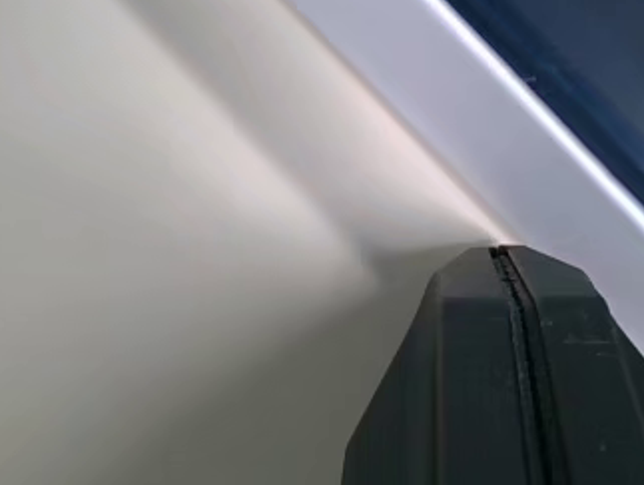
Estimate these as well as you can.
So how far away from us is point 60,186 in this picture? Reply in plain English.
From where the picture was taken, point 60,186 is about 0.090 metres away.

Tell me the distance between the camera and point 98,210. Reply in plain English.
As far as I can tell, point 98,210 is 0.090 metres from the camera.

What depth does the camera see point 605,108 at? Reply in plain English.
Seen from the camera, point 605,108 lies at a depth of 0.094 metres.

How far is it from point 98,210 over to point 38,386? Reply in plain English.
The direct distance between point 98,210 and point 38,386 works out to 0.020 metres.

